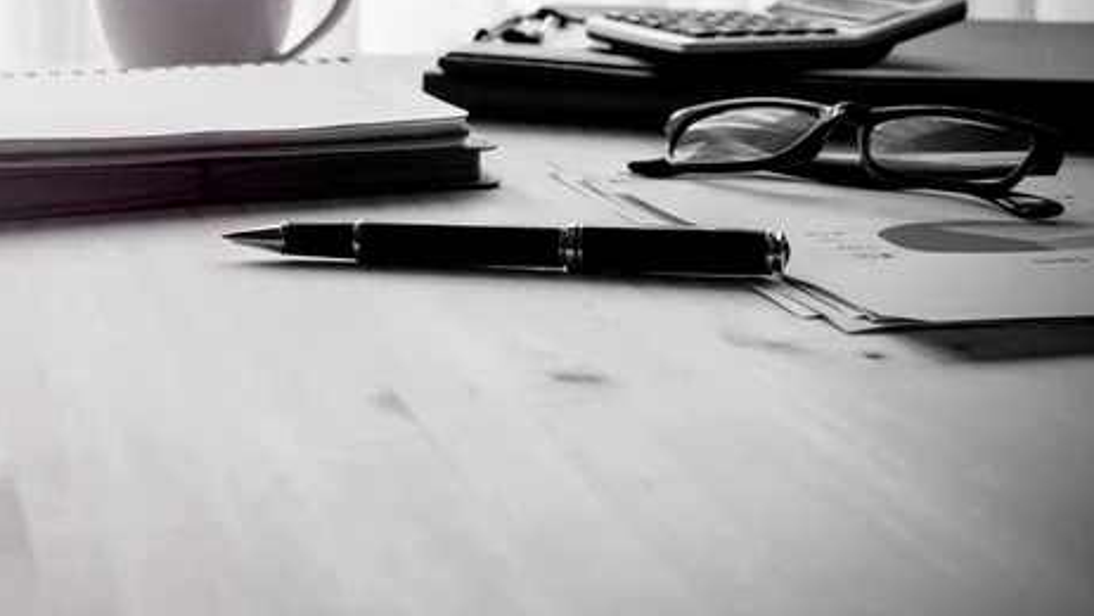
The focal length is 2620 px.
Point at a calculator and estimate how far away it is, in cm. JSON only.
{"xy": [784, 27], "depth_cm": 91.8}
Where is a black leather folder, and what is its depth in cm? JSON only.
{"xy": [903, 77], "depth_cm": 88.5}
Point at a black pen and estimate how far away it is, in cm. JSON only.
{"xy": [531, 245], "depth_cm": 71.0}
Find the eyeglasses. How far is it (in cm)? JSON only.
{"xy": [882, 145], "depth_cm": 83.9}
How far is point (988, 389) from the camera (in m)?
0.620
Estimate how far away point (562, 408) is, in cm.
61.4
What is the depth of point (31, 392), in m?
0.625
